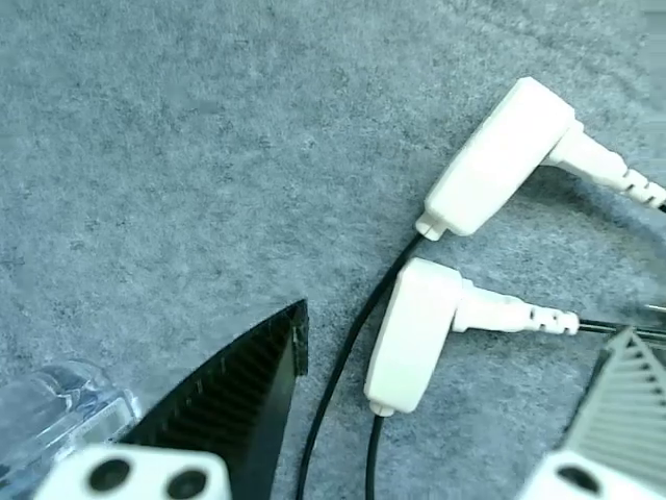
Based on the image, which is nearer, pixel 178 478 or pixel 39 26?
pixel 178 478

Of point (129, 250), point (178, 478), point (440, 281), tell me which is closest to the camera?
point (178, 478)

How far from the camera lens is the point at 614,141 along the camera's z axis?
15.9 cm

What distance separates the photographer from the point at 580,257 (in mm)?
167

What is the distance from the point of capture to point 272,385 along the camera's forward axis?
3.96 inches

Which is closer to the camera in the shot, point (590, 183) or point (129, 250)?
point (590, 183)

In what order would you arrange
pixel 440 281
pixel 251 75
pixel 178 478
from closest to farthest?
1. pixel 178 478
2. pixel 440 281
3. pixel 251 75

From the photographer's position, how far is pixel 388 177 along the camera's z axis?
0.578 feet

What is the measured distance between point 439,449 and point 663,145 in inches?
5.38

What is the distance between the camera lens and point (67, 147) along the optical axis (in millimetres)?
202

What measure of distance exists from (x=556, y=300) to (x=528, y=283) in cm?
1.1

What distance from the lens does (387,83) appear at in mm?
171

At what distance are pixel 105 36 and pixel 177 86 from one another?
0.04 m

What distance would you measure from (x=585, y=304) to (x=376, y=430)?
0.293 feet

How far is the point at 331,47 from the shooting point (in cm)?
17.4

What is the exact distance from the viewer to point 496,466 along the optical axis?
7.29 inches

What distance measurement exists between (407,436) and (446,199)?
0.335 feet

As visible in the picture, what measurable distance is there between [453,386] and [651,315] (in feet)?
0.24

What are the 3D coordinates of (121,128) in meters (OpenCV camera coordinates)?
(-0.088, -0.050, 0.195)

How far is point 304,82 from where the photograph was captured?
178mm

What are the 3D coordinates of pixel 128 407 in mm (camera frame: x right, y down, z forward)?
(-90, 69, 207)

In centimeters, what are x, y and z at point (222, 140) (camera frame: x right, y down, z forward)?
(-4.4, -4.4, 18.7)
